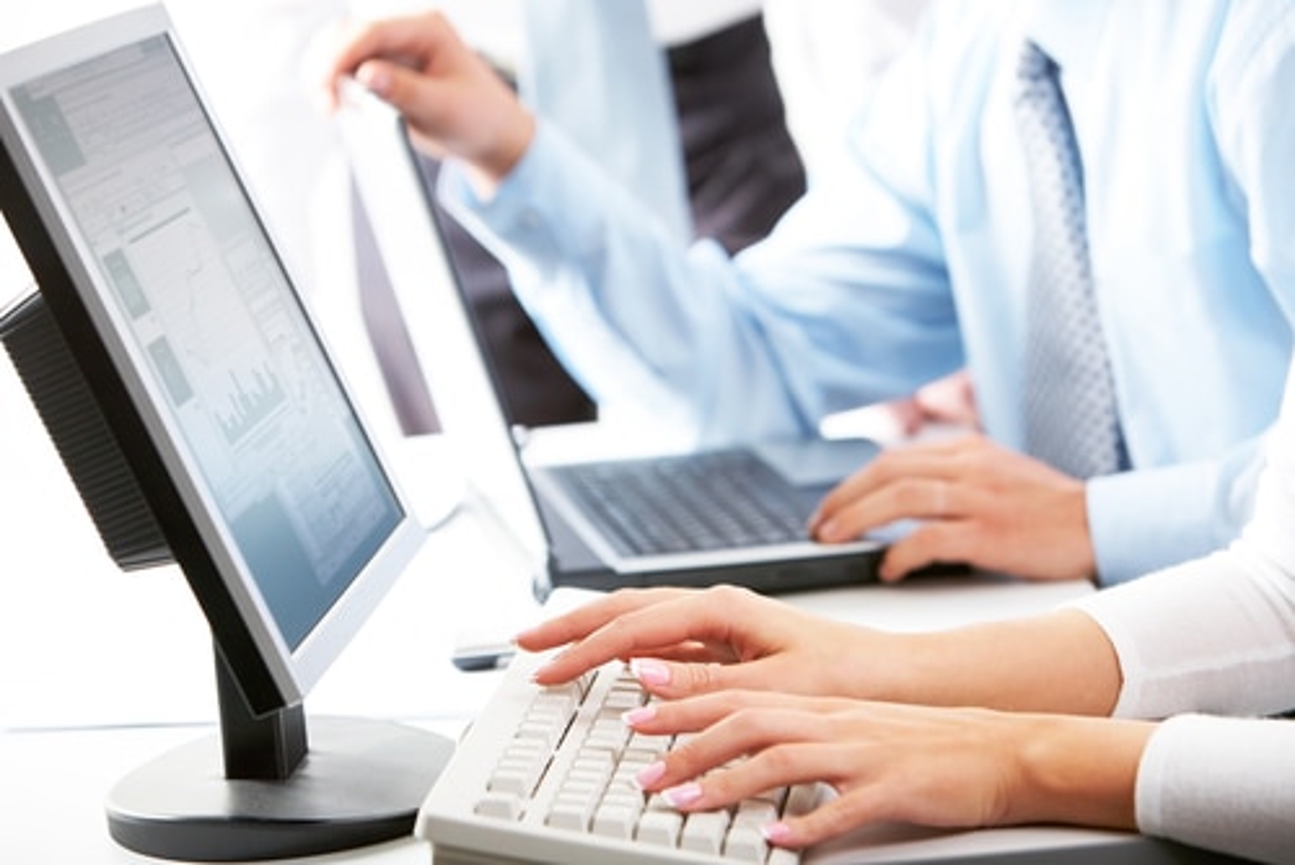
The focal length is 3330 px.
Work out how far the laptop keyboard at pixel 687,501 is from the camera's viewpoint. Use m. About 2.18 m
